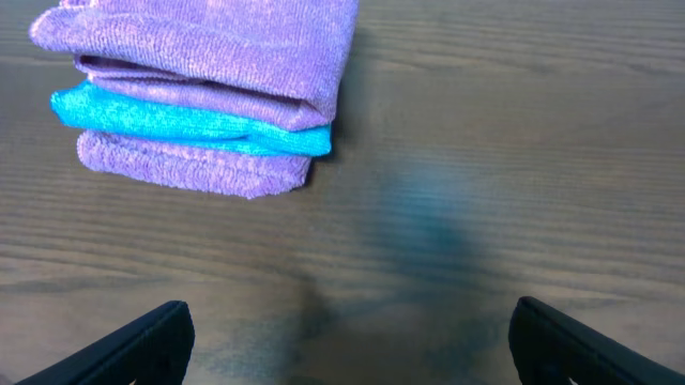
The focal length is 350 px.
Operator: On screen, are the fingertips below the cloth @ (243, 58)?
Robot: yes
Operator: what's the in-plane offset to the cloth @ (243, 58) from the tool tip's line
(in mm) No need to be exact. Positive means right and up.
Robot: [-47, 58]
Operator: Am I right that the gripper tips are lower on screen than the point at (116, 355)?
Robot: no
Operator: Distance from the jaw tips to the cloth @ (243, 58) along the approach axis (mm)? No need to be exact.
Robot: 102
